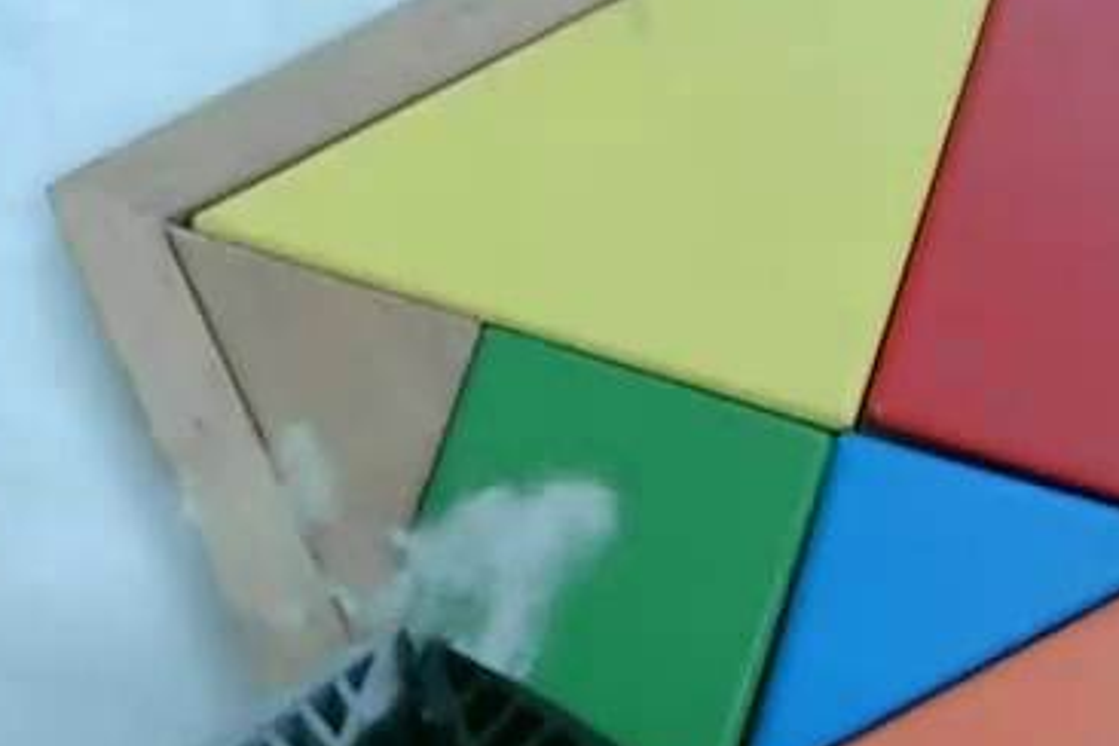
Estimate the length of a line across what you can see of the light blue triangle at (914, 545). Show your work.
Real size ≈ 2.3 cm
Edges: (856, 437), (978, 664)
Apparent size = sqrt((978 - 856)^2 + (664 - 437)^2) = 258 px
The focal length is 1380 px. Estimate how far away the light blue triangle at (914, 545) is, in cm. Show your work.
Distance from the camera = focal length * real size / apparent size = 1380 * 2.3 / 258 = 12.3 cm
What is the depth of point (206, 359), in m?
0.140
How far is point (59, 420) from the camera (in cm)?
14.7
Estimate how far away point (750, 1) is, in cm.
13.8
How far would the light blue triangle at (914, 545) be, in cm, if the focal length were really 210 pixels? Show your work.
Distance from the camera = focal length * real size / apparent size = 210 * 2.3 / 258 = 1.9 cm
